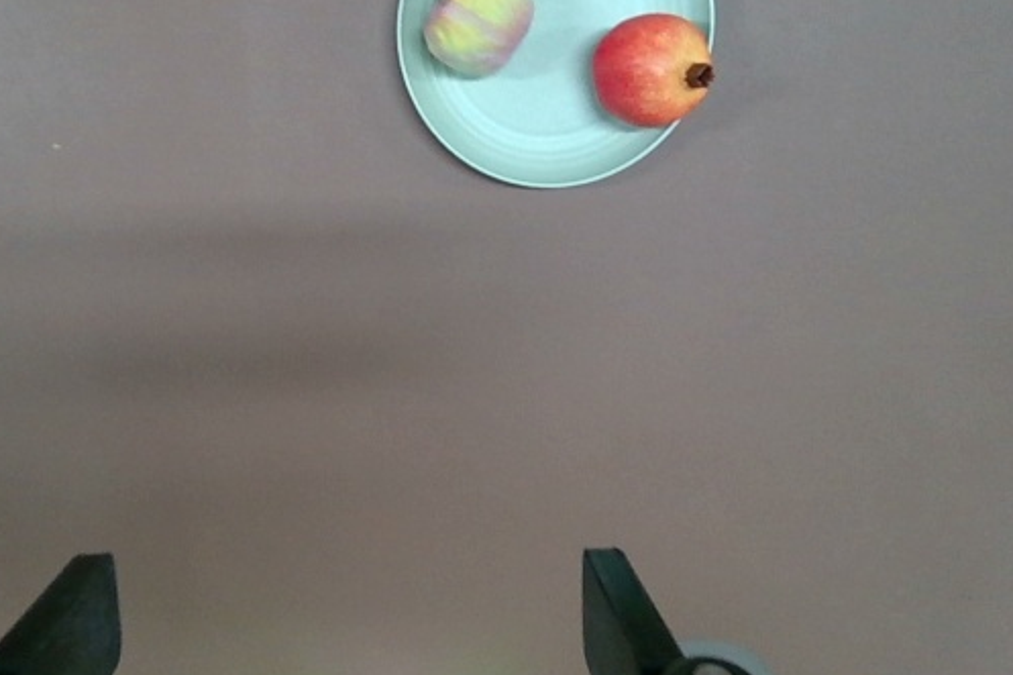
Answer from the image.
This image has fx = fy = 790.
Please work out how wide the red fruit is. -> 7.6 centimetres
